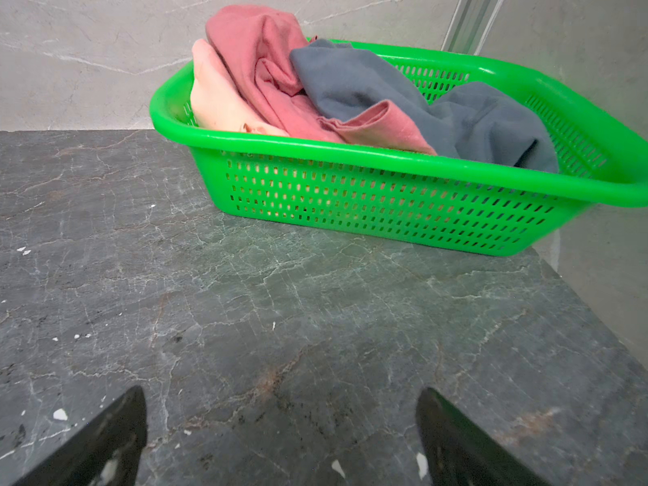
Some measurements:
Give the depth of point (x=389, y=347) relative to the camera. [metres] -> about 0.203 meters
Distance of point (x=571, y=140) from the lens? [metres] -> about 0.276 meters
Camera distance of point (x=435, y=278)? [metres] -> about 0.252 meters
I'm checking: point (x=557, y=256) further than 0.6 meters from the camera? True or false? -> false
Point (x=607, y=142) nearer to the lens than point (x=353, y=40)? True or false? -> true
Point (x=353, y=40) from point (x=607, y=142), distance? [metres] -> about 0.293 meters
